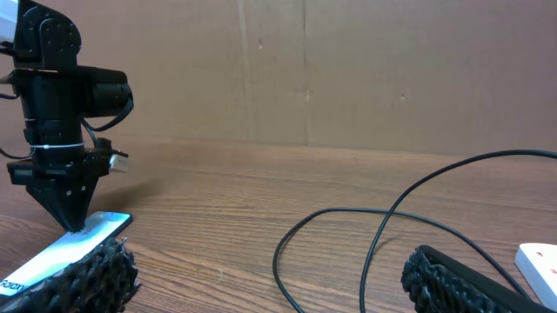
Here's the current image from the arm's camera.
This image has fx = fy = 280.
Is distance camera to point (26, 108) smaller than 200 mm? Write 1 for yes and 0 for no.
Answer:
0
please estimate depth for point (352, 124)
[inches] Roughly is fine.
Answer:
24 in
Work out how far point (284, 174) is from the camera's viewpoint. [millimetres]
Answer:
538 mm
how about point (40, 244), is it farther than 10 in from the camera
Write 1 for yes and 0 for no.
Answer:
1
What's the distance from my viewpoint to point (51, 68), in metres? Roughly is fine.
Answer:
0.33 m
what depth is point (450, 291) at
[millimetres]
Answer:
75 mm
